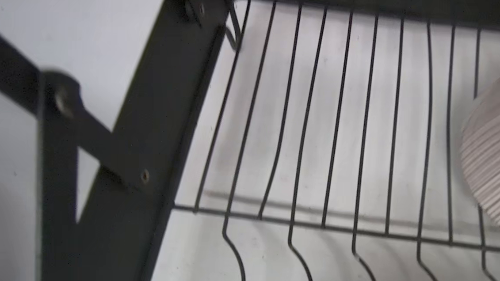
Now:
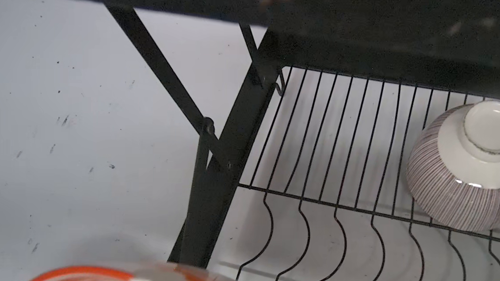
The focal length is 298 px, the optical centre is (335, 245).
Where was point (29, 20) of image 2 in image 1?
out of view
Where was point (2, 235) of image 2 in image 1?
out of view
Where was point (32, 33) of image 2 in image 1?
out of view
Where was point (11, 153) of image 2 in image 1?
out of view
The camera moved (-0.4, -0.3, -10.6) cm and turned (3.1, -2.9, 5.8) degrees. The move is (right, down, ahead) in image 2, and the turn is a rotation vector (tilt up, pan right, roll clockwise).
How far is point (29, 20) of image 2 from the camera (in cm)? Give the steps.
In image 1: out of view, so can't triangulate
Estimated depth ≈ 42.3 cm
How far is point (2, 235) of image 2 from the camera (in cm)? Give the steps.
In image 1: out of view, so can't triangulate
Estimated depth ≈ 32.0 cm
